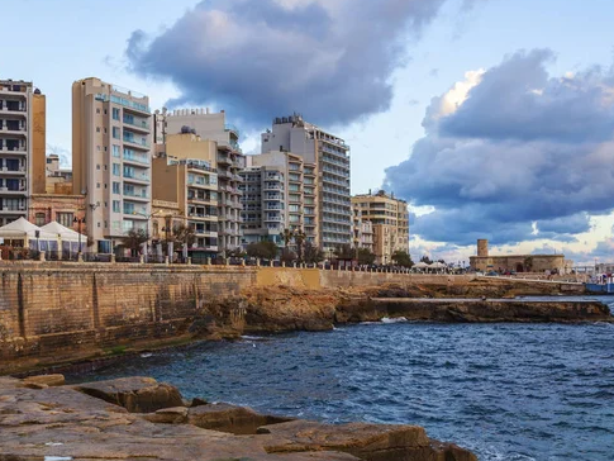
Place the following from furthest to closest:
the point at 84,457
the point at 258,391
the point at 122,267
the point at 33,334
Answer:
the point at 122,267 > the point at 33,334 > the point at 258,391 > the point at 84,457

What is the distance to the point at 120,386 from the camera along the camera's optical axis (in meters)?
20.2

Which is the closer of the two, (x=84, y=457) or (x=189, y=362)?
(x=84, y=457)

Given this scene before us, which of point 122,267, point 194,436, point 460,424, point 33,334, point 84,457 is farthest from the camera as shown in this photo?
point 122,267

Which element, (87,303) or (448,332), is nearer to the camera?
(87,303)

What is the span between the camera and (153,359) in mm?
40796

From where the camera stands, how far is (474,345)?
51.7 m

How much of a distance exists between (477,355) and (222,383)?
1923 cm

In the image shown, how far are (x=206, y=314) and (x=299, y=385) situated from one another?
84.9 feet

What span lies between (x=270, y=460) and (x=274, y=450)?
1316 millimetres

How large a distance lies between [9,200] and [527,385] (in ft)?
209

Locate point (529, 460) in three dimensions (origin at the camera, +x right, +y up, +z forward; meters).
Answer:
(5.88, -6.07, 18.91)

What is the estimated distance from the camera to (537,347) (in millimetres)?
48831

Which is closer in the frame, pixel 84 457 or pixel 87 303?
pixel 84 457

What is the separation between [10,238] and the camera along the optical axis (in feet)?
176

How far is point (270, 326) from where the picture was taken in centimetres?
6130

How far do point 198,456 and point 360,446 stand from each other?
3543mm

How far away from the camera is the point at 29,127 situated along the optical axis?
79373 millimetres

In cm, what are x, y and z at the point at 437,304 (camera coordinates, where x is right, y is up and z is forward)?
(1435, -816, 7924)

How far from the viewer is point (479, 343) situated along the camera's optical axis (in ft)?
172

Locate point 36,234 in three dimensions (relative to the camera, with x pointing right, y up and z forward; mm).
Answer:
(-18707, -312, 50798)

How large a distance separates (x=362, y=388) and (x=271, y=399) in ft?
16.8

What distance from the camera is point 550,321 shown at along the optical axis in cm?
7372
